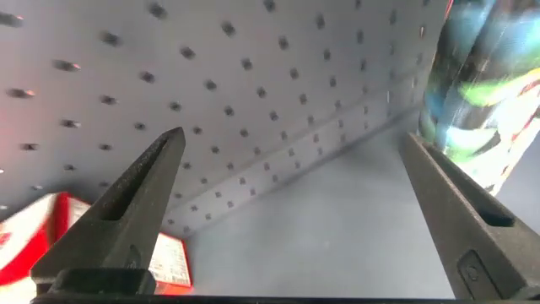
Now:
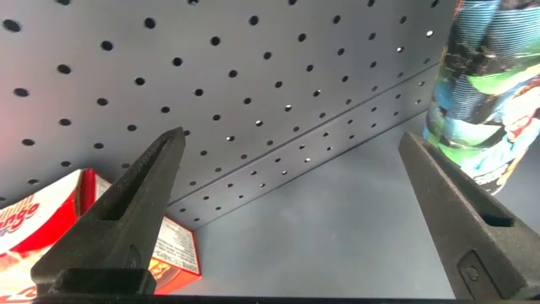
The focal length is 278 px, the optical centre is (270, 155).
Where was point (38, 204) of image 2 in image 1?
[9, 234]
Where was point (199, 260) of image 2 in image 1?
[190, 270]
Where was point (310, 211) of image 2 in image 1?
[302, 218]
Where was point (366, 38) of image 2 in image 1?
[354, 37]
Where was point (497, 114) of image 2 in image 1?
[491, 121]
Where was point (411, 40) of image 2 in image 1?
[402, 40]
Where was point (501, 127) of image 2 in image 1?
[496, 133]
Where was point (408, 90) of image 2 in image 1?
[401, 91]
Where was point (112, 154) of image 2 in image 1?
[89, 173]
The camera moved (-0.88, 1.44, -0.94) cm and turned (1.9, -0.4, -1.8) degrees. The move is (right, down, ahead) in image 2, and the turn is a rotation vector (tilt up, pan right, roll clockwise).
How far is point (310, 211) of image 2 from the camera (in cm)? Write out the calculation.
In image 1: (302, 218)
Lens distortion: small
With the camera's turn undone = (302, 218) rotated by (-1.9, 0.4, 1.8) degrees = (302, 229)
Shift in y = 229 − 211 = 18 px
Pixels from centre = 229 − 155 = 74 px
Depth = (focal length × move down − pixels from centre × move ahead) / shift = (278 × 1.44 − 74 × (-0.94)) / 18 = (400.32 − (-69.56)) / 18 = 469.88 / 18 = 26.1 cm
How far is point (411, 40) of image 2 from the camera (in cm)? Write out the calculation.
In image 1: (402, 40)
Lens distortion: small
With the camera's turn undone = (402, 40) rotated by (-1.9, 0.4, 1.8) degrees = (406, 54)
Shift in y = 54 − 40 = 14 px
Pixels from centre = 54 − 155 = -101 px
Depth = (focal length × move down − pixels from centre × move ahead) / shift = (278 × 1.44 − (-101) × (-0.94)) / 14 = (400.32 − 94.94) / 14 = 305.38 / 14 = 21.8 cm
